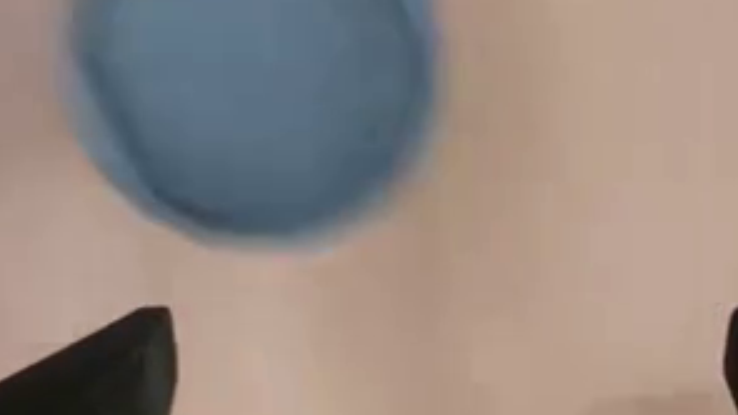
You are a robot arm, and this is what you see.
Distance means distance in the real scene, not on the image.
Operator: How far do you reckon the point at x=666, y=338 is from the point at x=43, y=121? Roughly is fine.
Robot: 18 cm
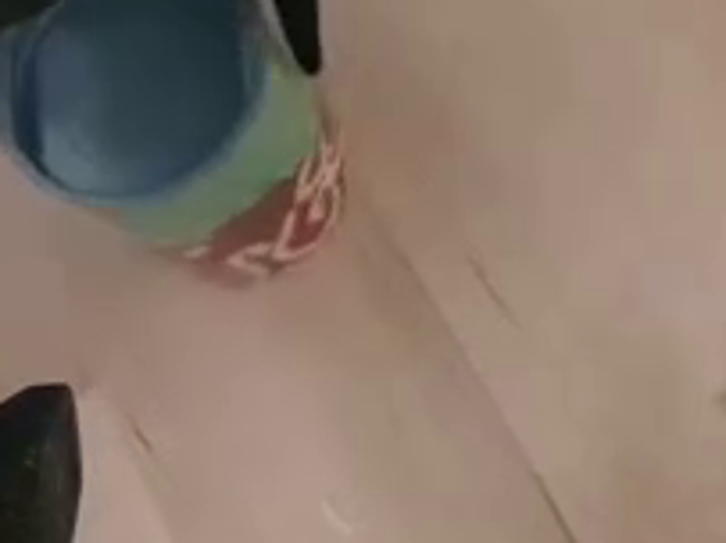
Operator: How far do you reckon the point at x=273, y=101 is from the point at x=559, y=301? Roughly is fine.
Robot: 10 cm
